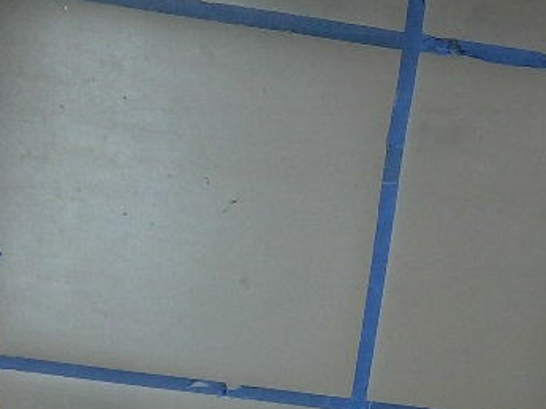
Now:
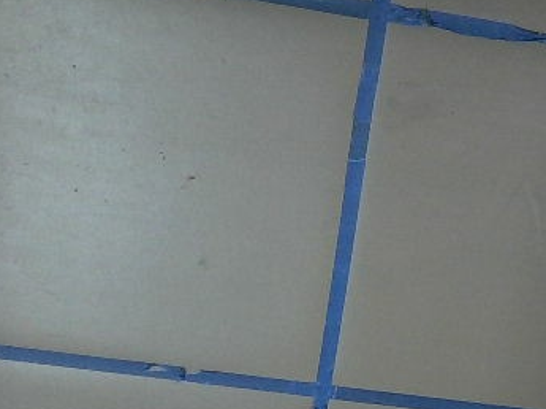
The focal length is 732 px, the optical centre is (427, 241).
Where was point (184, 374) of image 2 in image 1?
[225, 390]
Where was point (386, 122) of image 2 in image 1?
[419, 147]
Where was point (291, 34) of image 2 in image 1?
[328, 64]
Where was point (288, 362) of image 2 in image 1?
[325, 378]
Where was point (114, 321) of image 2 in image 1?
[159, 338]
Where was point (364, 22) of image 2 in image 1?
[398, 53]
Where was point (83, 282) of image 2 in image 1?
[130, 302]
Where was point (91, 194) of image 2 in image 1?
[139, 217]
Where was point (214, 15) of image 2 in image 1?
[256, 47]
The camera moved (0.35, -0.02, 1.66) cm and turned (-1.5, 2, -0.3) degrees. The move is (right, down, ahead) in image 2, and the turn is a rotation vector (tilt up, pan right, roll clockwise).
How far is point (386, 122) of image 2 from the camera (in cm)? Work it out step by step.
Same point in image 1: (419, 147)
Lens distortion: small
Without the rotation = (419, 147) rotated by (1.5, -2, 0.3) degrees = (394, 127)
Disparity in x = 394 - 386 = 8 px, too small to triangulate
Depth ≈ 42.7 cm
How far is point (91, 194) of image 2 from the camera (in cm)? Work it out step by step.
Same point in image 1: (139, 217)
Lens distortion: small
Without the rotation = (139, 217) rotated by (1.5, -2, 0.3) degrees = (109, 196)
Disparity in x = 109 - 91 = 18 px
Pixels from centre = 109 - 427 = -318 px
Depth = (focal length · move right - pixels from centre · move ahead) / disparity = (732 · 0.35 - (-318) · 1.66) / 18 = (256.2 - (-527.88)) / 18 = 784.08 / 18 = 43.6 cm
